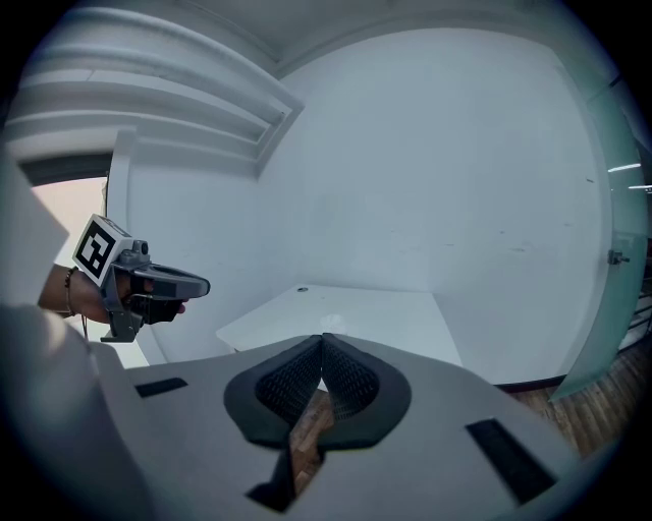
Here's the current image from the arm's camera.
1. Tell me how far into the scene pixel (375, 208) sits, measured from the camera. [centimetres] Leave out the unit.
75.3
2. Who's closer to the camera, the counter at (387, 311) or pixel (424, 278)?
counter at (387, 311)
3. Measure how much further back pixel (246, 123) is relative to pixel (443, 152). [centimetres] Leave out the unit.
37.9
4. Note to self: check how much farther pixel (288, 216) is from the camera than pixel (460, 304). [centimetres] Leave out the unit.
43.7
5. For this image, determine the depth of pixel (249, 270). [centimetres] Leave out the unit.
112.1
